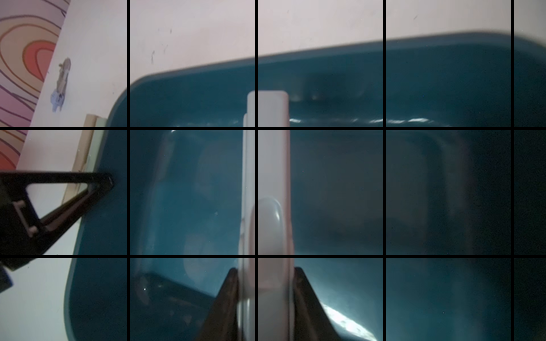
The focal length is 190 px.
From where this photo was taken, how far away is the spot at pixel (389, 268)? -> roughly 16.3 centimeters
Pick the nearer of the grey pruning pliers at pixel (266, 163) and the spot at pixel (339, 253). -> the grey pruning pliers at pixel (266, 163)
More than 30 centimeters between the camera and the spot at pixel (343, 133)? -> no
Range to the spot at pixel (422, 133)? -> roughly 16.9 centimeters
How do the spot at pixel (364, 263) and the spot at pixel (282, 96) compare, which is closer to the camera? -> the spot at pixel (282, 96)
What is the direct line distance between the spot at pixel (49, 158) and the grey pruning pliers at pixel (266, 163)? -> roughly 47.2 centimeters
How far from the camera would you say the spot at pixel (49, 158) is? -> roughly 34.8 centimeters
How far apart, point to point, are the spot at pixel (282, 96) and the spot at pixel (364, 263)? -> roughly 15.5 centimeters
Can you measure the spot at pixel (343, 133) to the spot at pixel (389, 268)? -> roughly 12.0 centimeters
